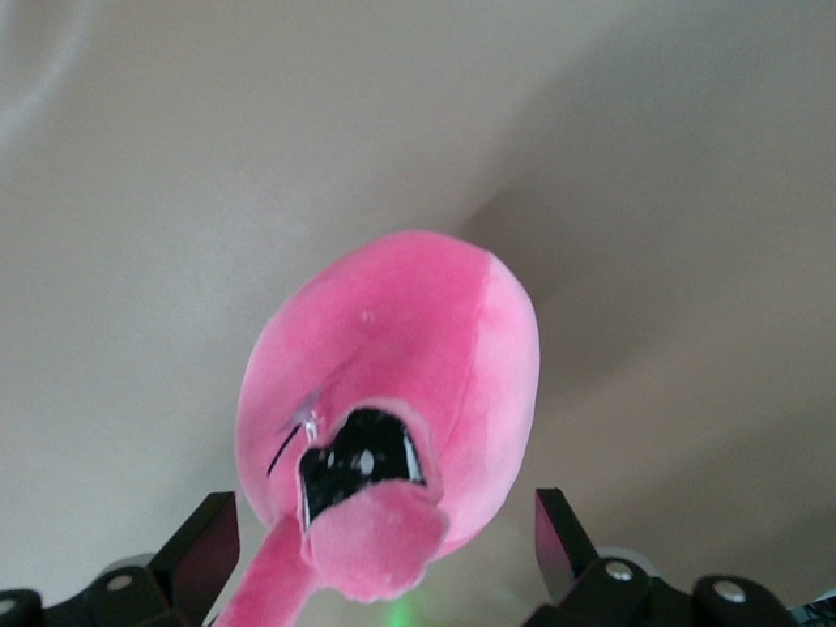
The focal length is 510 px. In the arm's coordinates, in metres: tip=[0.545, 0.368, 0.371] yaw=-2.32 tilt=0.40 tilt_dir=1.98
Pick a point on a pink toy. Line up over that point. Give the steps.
Pink toy: at (387, 405)
Where the gripper would land: (425, 362)
Gap right in the image ≈ -0.013 m
Gap up in the image ≈ -0.004 m
Image right, in the arm's axes = (cos(yaw), sin(yaw)) = (cos(-2.32), sin(-2.32)) = (-0.681, -0.732)
Image up, in the arm's axes = (-sin(yaw), cos(yaw)) = (0.732, -0.681)
Move = gap right * image right + gap up * image up = -0.013 * (-0.681, -0.732) + (-0.004) * (0.732, -0.681) = (0.006, 0.012) m
New position = tip + move = (0.545, 0.368) + (0.006, 0.012) = (0.551, 0.380) m
Distance to move = sqrt(0.006^2 + 0.012^2) = 0.013 m
Lined up already (within 0.02 m)? 0.013 < 0.02, so yes
